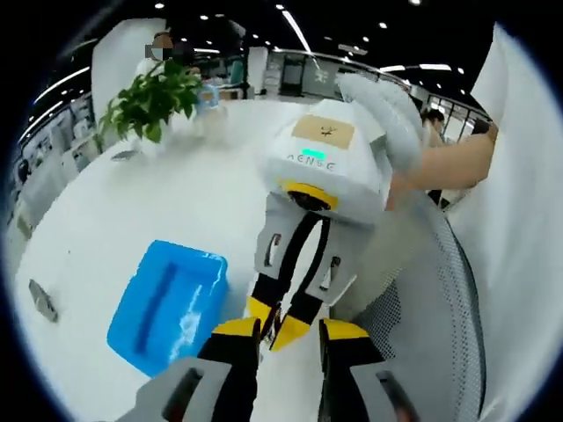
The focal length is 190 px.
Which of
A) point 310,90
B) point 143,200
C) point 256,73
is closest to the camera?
point 143,200

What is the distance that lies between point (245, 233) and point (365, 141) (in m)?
0.274

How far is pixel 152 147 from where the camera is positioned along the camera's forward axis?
18.46 inches

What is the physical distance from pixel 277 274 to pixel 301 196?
0.077 m

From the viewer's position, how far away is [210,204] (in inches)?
13.79

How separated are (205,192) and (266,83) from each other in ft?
18.855

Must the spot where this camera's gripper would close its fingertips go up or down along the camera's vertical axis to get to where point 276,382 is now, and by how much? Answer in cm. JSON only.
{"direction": "down", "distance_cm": 12.1}

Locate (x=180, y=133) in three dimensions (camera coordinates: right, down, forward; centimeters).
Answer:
(-49.0, -42.5, 63.5)

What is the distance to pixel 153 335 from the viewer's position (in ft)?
0.536

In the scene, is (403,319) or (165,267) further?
(165,267)

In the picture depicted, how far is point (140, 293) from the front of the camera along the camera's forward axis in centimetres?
17.2

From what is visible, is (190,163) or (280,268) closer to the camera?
(280,268)

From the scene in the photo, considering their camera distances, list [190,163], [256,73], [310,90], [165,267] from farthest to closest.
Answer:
[310,90] → [256,73] → [190,163] → [165,267]

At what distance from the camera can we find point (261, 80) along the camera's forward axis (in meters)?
3.948

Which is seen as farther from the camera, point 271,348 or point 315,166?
point 271,348

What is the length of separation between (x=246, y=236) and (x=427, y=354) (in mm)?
318

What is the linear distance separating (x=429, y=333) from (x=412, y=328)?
2.7cm

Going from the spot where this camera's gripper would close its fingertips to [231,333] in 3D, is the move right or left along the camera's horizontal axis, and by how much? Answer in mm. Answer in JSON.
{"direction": "left", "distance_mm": 35}

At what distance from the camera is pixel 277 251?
13.9cm

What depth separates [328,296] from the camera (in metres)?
0.126

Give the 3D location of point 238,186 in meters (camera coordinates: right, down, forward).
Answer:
(-0.118, -0.095, 0.399)

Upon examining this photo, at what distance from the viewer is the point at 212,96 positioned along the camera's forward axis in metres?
0.480

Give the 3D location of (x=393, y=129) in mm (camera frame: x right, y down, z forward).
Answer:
(41, -40, 58)

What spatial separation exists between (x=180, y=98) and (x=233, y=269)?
0.540m

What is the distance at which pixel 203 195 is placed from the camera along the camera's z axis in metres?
0.366

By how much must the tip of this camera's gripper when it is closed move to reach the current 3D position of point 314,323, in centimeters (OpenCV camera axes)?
(2.7, 6.6, 10.7)

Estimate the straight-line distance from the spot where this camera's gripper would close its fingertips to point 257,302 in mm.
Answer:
40
